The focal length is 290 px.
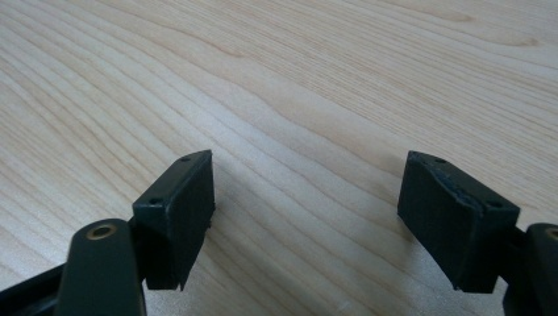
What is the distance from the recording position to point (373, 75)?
0.14 m

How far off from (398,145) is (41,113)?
15.6cm

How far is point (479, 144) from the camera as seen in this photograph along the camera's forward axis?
11.8cm

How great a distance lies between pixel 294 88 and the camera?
0.13m

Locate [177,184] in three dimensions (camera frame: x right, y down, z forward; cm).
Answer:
(-2.5, 0.7, 7.1)

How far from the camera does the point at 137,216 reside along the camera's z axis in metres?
0.07

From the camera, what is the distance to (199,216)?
0.265 feet

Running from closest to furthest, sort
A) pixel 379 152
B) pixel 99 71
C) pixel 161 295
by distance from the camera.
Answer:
pixel 161 295
pixel 379 152
pixel 99 71

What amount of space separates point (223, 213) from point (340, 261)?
1.74 inches

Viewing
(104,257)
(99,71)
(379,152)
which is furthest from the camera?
(99,71)

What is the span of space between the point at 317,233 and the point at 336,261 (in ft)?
0.04

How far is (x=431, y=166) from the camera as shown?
0.08 meters

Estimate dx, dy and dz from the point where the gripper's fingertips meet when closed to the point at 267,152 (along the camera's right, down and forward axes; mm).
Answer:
(-13, -9, 4)

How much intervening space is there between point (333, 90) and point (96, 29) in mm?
132

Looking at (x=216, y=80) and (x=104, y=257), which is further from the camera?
(x=216, y=80)

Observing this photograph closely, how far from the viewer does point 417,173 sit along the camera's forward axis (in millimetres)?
81

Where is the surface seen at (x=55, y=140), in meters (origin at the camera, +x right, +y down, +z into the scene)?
(-0.094, -0.007, 0.120)

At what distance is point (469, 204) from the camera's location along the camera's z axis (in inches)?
2.44

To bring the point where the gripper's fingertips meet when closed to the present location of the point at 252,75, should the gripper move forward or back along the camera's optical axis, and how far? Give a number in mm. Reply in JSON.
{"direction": "forward", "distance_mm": 24}

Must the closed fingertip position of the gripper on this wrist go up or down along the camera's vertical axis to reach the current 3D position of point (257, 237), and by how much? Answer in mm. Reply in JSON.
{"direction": "down", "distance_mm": 21}

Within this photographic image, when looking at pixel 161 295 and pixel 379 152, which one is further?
pixel 379 152

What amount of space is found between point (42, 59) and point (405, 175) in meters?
0.18

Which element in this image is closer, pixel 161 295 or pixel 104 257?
pixel 104 257

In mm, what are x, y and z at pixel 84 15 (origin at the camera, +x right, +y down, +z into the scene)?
(-109, -81, 160)

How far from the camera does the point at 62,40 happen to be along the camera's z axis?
0.15 meters

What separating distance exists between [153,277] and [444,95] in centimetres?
13.6

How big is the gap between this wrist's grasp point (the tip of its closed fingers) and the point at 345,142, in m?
0.02
